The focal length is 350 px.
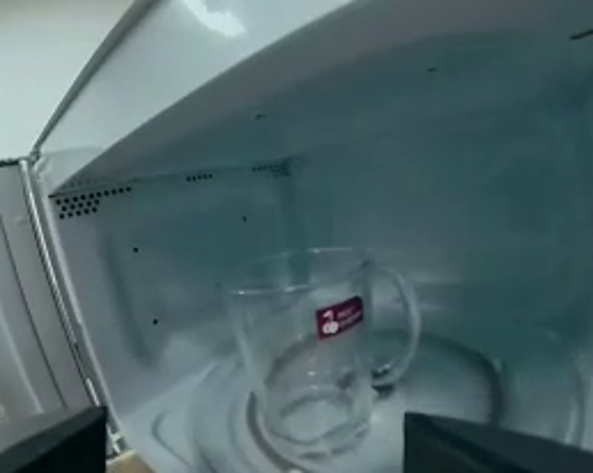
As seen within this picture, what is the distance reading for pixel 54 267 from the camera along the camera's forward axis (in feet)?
0.669

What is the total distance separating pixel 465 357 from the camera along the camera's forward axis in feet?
0.790

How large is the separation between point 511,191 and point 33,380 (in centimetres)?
38.6

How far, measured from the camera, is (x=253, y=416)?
0.218 meters

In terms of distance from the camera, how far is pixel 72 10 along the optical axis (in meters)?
2.030

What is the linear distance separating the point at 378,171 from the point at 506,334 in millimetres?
189

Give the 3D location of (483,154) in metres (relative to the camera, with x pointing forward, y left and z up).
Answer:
(0.272, -0.156, 0.067)

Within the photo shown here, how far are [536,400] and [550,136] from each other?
7.11 inches

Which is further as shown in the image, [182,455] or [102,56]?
[182,455]

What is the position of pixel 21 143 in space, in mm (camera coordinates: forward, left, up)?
(1971, 1929, 687)

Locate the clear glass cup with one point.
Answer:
(320, 343)

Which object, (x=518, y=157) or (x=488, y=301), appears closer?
(x=518, y=157)

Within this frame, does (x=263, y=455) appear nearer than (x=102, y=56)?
No

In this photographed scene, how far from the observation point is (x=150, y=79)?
91 mm

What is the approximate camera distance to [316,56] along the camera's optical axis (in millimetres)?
73

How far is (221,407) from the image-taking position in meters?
0.226

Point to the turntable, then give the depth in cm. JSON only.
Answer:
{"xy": [442, 432], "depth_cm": 7.1}

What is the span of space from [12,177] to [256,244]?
24.4 cm

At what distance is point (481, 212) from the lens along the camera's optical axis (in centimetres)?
28.5
